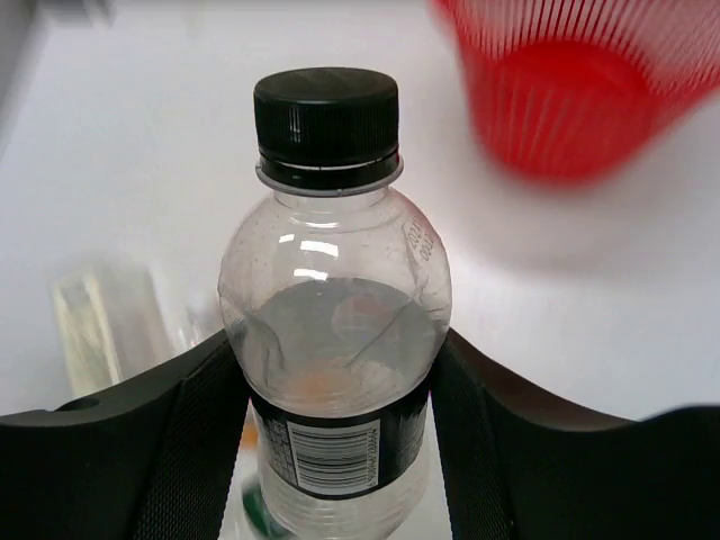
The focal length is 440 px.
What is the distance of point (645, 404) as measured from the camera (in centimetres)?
40.1

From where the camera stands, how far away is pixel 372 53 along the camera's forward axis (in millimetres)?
559

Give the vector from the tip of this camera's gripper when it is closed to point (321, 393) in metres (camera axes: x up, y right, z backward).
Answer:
(-0.011, -0.003, 0.044)

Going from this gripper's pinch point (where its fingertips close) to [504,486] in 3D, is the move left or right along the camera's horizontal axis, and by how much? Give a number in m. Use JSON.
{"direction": "right", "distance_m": 0.030}

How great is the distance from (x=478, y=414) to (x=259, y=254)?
59 mm

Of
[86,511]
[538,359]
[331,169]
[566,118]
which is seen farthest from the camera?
[538,359]

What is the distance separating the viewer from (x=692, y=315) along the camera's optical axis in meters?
0.410

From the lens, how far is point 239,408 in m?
0.131

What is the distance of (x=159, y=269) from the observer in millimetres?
547

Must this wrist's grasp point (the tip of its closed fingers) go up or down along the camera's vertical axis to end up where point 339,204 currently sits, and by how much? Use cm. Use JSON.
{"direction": "up", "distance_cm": 3.3}

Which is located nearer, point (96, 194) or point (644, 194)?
point (644, 194)

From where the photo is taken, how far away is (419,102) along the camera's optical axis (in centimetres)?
52.8

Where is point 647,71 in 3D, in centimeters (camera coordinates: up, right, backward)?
(21.7, 30.4, -46.1)

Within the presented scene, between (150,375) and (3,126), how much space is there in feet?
2.671

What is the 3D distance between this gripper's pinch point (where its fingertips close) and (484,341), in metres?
0.327

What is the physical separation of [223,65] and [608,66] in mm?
485

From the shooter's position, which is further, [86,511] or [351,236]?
[351,236]

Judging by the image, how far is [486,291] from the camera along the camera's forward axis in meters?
0.457

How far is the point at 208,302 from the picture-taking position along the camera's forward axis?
0.521m

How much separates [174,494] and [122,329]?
0.522 metres

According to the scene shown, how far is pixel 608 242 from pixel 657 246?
0.148ft

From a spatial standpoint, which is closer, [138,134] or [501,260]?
[501,260]

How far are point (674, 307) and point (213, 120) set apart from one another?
22.71 inches

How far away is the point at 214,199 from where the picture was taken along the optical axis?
0.555 metres

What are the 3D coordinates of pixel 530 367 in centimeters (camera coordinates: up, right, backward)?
(-8.9, 16.7, -43.0)

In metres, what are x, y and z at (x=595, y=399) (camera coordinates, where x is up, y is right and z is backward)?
(-0.116, 0.221, -0.411)

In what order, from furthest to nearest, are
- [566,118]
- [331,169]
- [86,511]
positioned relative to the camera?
[566,118], [331,169], [86,511]
